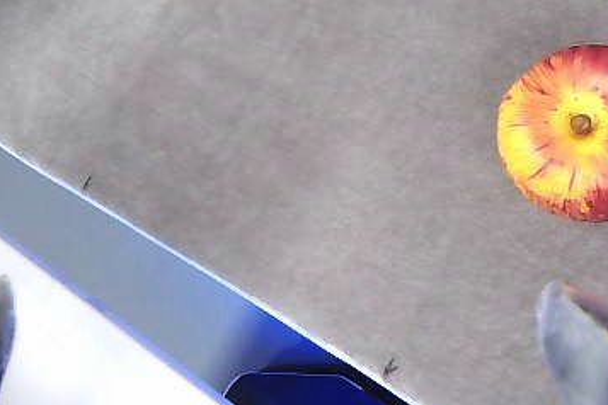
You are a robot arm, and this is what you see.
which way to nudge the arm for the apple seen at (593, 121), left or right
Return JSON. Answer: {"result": "right"}
